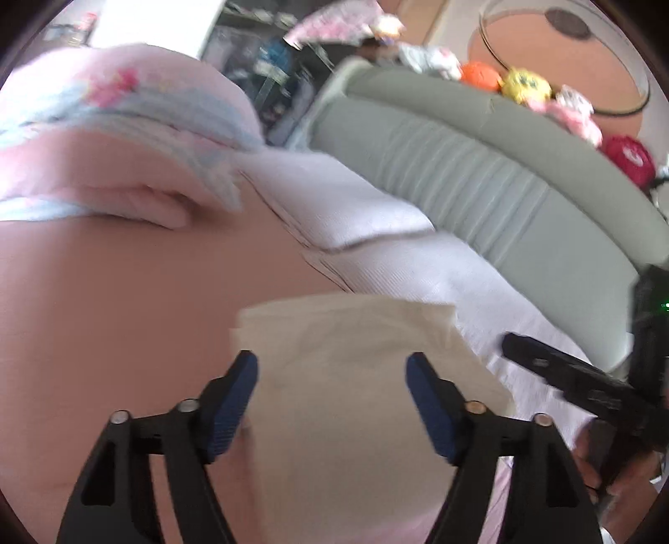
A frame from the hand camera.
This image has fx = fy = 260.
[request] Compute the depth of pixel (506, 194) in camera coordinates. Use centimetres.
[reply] Approx. 55.6 centimetres
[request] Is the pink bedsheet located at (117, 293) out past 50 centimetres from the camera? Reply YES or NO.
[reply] NO
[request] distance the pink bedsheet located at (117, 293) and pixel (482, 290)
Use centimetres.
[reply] Approx. 64.9 centimetres
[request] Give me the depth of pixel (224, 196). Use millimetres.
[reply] Approx. 438 millimetres
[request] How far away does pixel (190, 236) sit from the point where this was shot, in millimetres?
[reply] Approx. 400 millimetres
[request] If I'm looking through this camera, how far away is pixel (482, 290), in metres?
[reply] Approx. 0.480 metres
